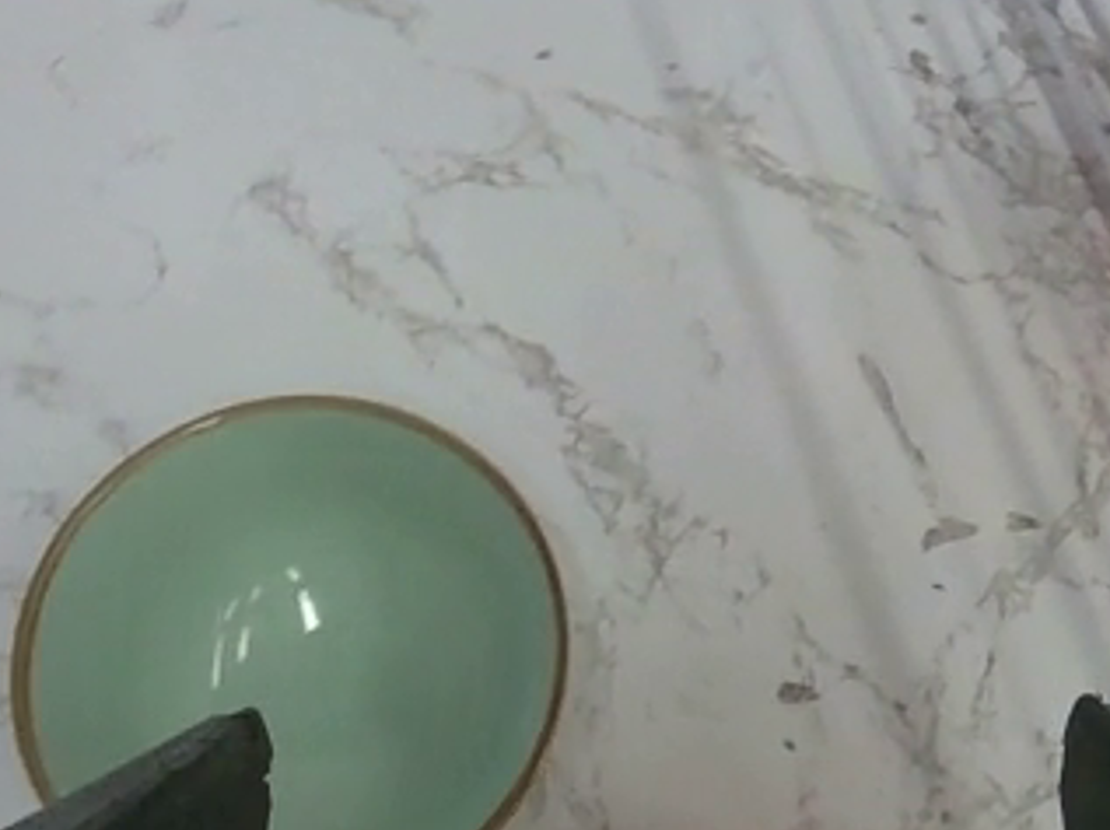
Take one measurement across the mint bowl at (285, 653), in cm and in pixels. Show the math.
Real size ~ 11.9 cm
Edge pixels: (76, 512), (526, 790)
Size in the image = sqrt((526 - 76)**2 + (790 - 512)**2) = 529 px
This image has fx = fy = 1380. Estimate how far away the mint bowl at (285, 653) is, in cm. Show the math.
Distance from the camera = focal length * real size / size in the image = 1380 * 11.9 / 529 = 31.0 cm
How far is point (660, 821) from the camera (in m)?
0.351
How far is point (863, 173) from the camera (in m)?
0.412
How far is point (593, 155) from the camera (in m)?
0.411
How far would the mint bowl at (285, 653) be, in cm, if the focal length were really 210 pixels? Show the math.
Distance from the camera = focal length * real size / size in the image = 210 * 11.9 / 529 = 4.7 cm
